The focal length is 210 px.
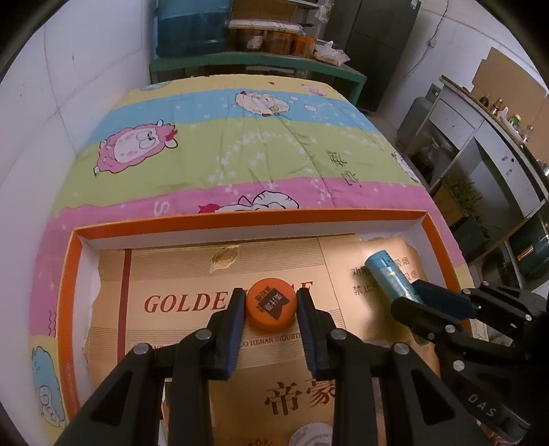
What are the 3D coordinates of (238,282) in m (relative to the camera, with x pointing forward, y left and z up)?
(0.136, 0.022, -0.028)

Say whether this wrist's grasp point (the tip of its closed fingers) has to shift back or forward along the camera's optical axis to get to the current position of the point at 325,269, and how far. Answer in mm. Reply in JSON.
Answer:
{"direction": "forward", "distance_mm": 20}

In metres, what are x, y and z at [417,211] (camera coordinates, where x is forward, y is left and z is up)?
(0.160, -0.135, 0.026)

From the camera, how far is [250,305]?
0.116 meters

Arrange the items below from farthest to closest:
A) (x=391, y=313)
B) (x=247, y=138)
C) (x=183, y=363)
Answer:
(x=247, y=138) > (x=391, y=313) > (x=183, y=363)

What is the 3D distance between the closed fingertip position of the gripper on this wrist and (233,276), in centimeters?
2.8

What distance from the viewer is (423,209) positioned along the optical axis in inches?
8.66

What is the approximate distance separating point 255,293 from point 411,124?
64.92 inches

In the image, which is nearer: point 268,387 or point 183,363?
point 183,363

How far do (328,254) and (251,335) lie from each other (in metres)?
0.082

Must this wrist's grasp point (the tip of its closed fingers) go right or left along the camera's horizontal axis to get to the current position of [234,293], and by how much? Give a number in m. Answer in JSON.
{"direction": "left", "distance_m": 0.021}

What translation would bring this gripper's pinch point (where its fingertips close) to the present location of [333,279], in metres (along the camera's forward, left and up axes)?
(0.016, -0.045, 0.006)

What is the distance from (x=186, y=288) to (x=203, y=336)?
0.057 metres

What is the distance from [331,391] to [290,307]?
0.210 ft

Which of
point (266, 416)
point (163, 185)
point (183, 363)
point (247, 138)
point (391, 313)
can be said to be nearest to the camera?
point (183, 363)

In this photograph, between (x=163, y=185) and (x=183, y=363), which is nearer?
(x=183, y=363)

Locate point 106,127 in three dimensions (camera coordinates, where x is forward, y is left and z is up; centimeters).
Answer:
(22.2, 26.4, 18.0)

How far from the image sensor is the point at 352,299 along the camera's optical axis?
14.0cm

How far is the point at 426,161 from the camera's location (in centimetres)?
103.2

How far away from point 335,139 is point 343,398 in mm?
289

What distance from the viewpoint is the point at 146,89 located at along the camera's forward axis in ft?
0.996

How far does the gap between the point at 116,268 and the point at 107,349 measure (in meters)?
0.060

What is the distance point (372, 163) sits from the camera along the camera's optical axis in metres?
0.244

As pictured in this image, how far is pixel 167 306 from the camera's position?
0.119m

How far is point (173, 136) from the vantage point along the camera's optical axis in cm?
21.3

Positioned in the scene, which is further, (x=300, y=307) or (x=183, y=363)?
(x=300, y=307)

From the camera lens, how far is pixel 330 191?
19.9 cm
